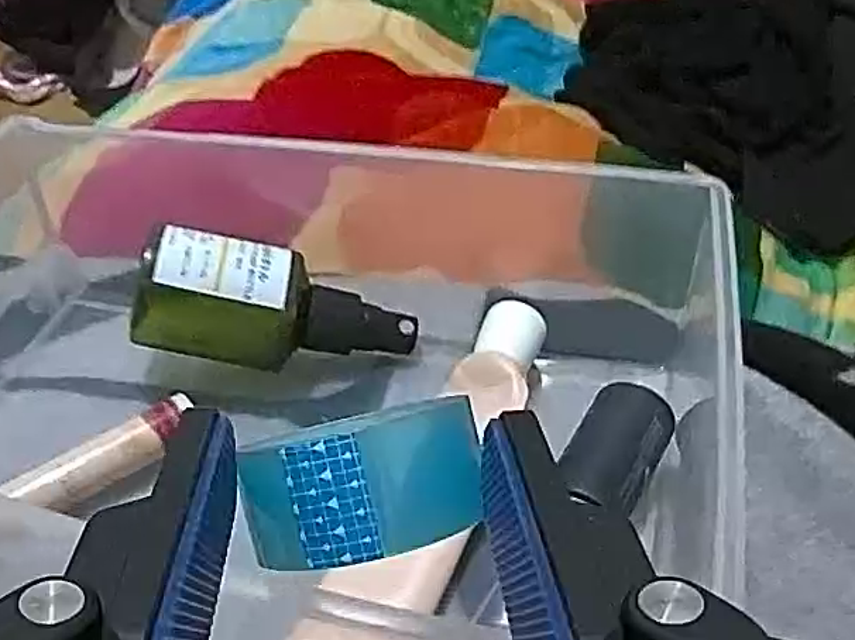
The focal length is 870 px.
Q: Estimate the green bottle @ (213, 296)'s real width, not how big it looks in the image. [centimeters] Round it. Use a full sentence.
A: The span of the green bottle @ (213, 296) from edge to edge is 4 cm.
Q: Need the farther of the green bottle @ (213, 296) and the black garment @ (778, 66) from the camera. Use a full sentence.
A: Of the green bottle @ (213, 296) and the black garment @ (778, 66), the one sitting further away is the black garment.
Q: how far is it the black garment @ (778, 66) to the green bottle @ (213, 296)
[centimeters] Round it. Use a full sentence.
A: Taking depth into account, the black garment @ (778, 66) and the green bottle @ (213, 296) are 51 cm apart.
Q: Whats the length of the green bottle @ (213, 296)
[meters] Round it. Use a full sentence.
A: End to end, the green bottle @ (213, 296) spans about 0.09 m.
